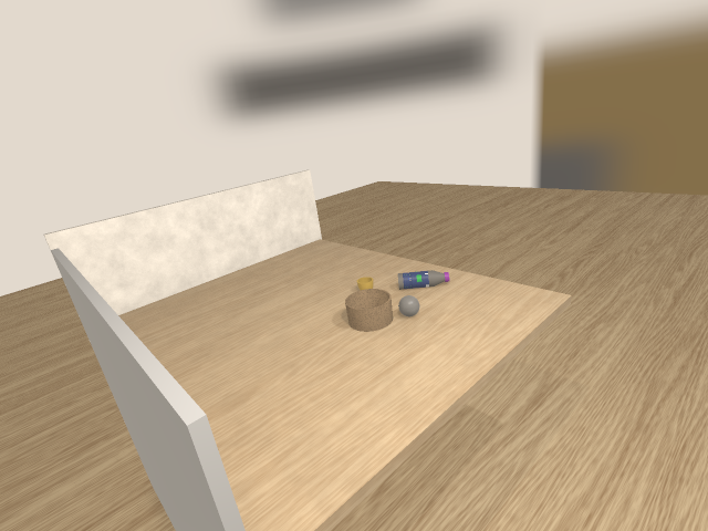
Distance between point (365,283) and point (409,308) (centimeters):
22.3
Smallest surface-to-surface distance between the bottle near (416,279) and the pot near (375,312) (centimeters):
11.6
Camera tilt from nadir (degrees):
69
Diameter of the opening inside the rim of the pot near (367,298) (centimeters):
11.5
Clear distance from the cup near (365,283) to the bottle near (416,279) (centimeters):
7.8
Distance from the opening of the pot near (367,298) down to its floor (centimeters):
6.2
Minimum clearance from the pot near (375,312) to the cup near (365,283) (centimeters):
10.3
